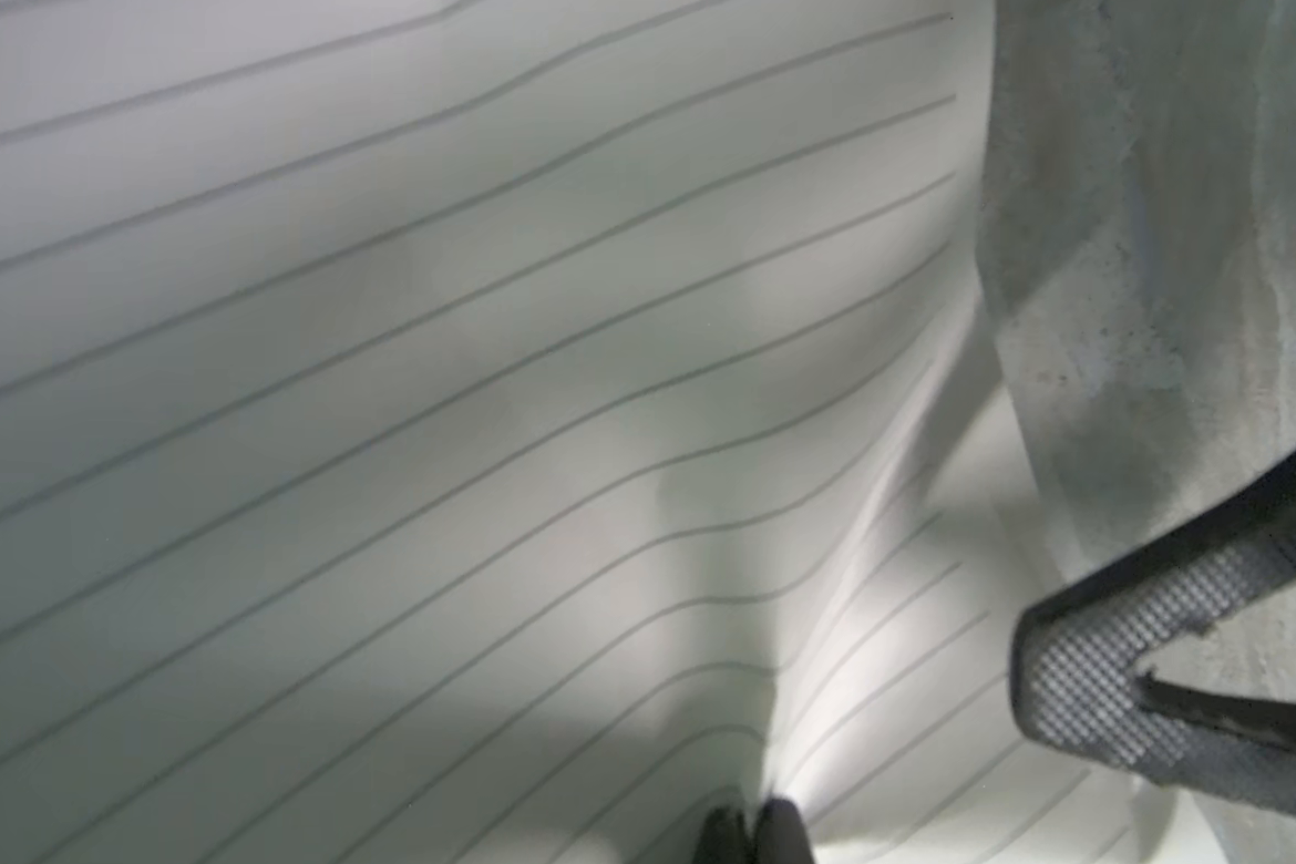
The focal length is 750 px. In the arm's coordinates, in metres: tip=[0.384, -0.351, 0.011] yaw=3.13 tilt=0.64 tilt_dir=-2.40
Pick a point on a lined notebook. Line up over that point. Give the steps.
Lined notebook: pixel (366, 483)
Spot straight below the gripper: (733, 806)
Offset right in the picture ≈ -0.043 m
Offset up in the picture ≈ 0.044 m
Picture right, in the arm's axes = (cos(yaw), sin(yaw)) = (cos(3.13), sin(3.13)) = (-1.000, 0.012)
Picture up, in the arm's axes = (-sin(yaw), cos(yaw)) = (-0.012, -1.000)
Move = offset right · picture right + offset up · picture up = -0.043 · (-1.000, 0.012) + 0.044 · (-0.012, -1.000) = (0.042, -0.045) m
Target = tip + move = (0.384, -0.351) + (0.042, -0.045) = (0.426, -0.396) m
Length of the move = √(0.042² + (-0.045)²) = 0.062 m
Lined up before the move (within 0.02 m)? 0.062 ≥ 0.02, so no
